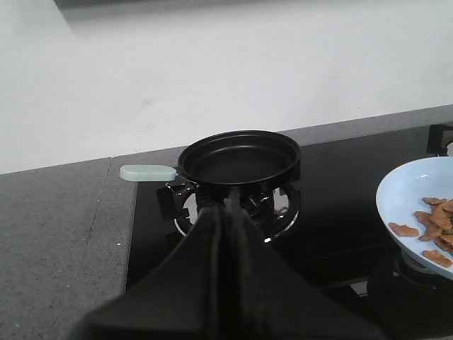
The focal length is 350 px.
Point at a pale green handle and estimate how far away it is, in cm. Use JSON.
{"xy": [129, 173], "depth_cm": 37.8}
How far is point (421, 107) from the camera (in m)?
0.81
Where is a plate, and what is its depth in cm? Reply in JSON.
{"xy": [427, 177], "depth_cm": 43.1}
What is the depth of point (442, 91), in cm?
80.1
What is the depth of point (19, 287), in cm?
40.6
